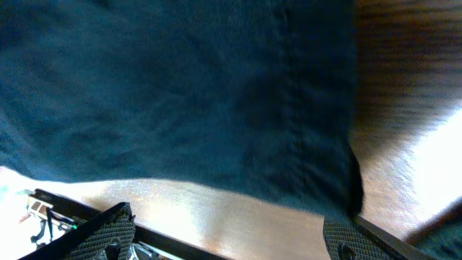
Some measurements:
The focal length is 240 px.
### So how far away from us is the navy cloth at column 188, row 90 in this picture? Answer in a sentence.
I'd say 7.9 centimeters.

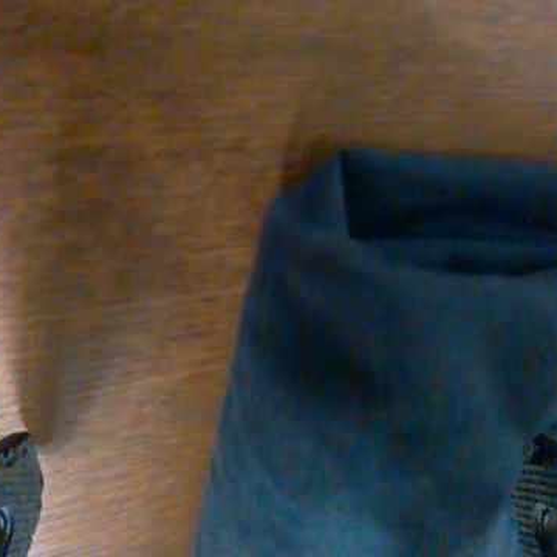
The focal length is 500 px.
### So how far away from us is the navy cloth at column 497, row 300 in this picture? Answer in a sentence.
I'd say 11.0 centimeters.

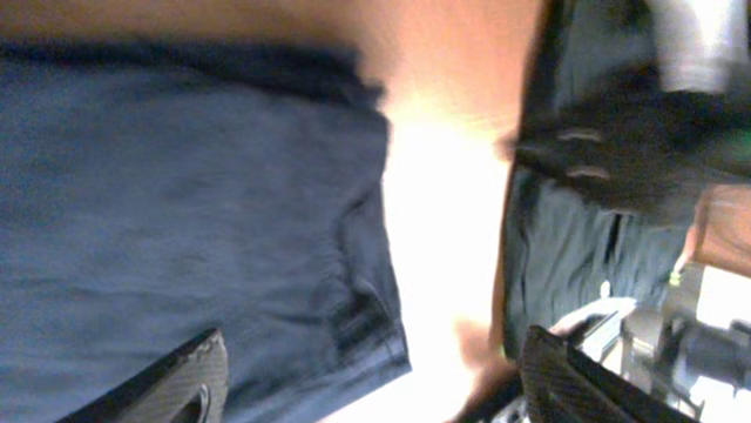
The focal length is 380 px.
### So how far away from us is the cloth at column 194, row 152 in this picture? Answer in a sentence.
I'd say 23.3 centimeters.

